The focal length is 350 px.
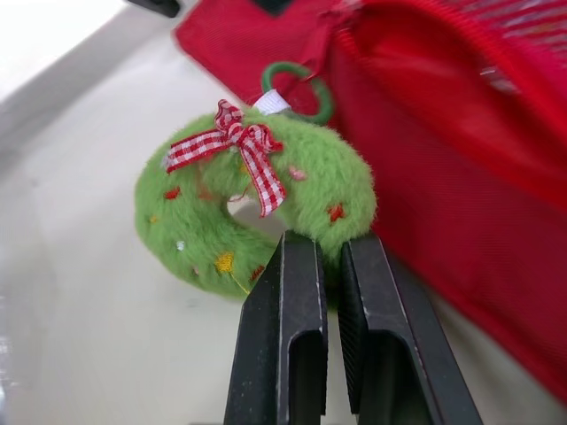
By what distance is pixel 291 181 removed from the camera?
0.083m

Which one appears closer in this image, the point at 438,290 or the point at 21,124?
the point at 438,290

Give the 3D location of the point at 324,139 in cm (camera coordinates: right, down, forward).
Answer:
(0.9, -1.7, 8.4)

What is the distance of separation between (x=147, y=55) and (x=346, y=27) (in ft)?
0.503

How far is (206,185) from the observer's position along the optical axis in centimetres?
9.4

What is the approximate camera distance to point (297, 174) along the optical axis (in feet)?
0.268

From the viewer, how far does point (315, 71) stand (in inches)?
4.31

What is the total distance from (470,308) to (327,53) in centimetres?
8.3

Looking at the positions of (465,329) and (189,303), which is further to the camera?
(189,303)

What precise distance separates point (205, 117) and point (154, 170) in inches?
0.78

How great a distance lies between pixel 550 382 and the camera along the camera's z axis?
3.04 inches

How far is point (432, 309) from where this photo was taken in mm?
64

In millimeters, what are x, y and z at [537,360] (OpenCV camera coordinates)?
(58, 35, 79)

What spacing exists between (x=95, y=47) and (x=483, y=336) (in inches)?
10.90

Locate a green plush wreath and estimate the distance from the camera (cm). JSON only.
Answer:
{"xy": [178, 222], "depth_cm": 9.4}

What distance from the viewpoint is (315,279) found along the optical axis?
0.226 feet

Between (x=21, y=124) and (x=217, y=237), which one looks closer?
(x=217, y=237)

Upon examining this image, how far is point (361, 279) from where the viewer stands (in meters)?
0.068
